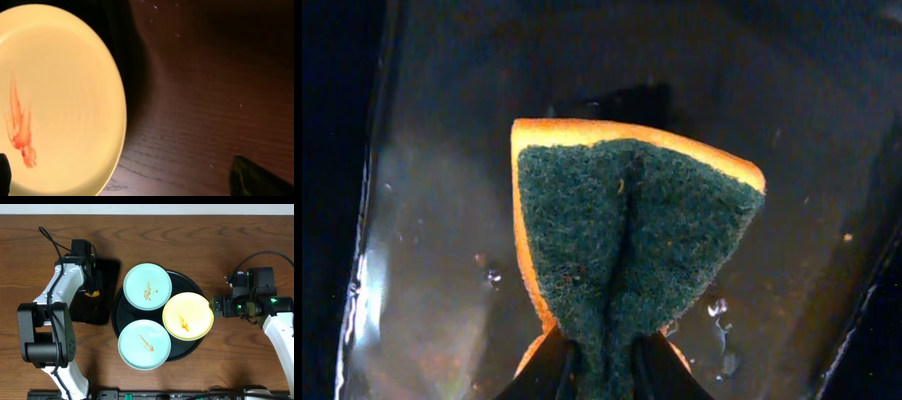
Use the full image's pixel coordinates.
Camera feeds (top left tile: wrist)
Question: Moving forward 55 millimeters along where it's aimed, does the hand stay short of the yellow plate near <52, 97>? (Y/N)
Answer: Y

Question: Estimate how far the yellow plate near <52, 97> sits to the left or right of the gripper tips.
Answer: Left by 2.3 inches

